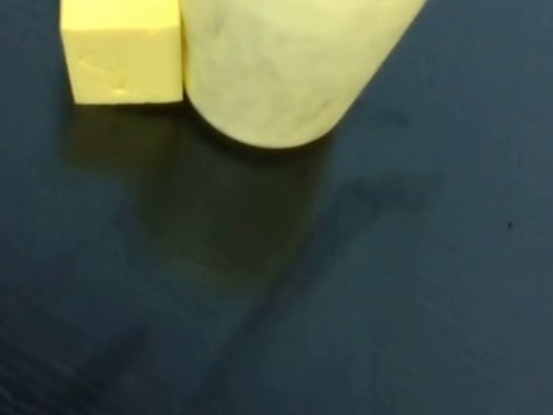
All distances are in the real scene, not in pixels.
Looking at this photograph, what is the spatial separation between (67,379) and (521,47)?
224mm

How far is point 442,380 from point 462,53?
13.9 cm

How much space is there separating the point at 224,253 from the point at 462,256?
8.3 cm

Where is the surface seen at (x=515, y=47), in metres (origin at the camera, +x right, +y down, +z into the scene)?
(0.096, -0.064, 0.372)

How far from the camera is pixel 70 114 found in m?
0.308

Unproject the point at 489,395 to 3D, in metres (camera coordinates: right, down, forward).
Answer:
(0.067, 0.059, 0.290)

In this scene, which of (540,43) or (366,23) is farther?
(540,43)

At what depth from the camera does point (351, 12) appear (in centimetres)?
25.1

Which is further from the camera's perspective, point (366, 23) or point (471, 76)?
point (471, 76)

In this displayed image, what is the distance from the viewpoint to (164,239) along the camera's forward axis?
11.47 inches

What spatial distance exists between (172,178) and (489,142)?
0.122m

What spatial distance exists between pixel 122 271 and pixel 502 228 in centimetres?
13.4

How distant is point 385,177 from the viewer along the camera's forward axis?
1.063ft

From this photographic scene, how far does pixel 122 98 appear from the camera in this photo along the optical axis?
31.2 centimetres

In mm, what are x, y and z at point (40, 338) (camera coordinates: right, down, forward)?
(-68, 38, 266)

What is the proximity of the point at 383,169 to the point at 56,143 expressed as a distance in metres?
0.113

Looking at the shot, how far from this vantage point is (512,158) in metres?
0.341

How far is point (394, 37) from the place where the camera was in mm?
277

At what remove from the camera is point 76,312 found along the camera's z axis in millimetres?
272

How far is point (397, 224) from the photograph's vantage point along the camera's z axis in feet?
1.033
